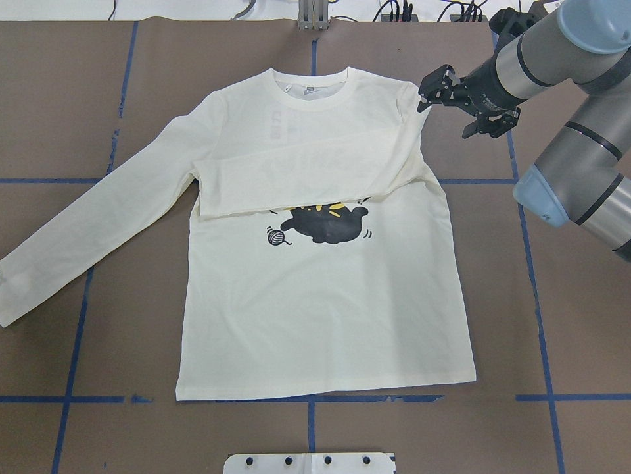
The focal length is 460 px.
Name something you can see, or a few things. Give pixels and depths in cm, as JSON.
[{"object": "aluminium frame post", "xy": [313, 14], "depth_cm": 99.2}]
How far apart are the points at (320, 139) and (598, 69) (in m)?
0.529
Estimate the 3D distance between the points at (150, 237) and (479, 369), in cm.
63.1
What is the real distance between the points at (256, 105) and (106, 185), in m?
0.338
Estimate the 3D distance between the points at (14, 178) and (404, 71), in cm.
81.8
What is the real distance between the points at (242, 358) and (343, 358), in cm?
17.0
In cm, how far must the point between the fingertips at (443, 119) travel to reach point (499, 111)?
13.8
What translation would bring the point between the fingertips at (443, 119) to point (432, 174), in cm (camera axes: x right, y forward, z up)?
1.1, 12.3, -7.4
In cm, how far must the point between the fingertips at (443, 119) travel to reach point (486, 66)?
15.9
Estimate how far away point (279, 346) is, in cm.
78.5
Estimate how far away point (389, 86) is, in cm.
97.6
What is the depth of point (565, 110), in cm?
96.9
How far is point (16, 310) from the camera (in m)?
0.791
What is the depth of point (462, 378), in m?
0.767
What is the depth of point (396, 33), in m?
1.032
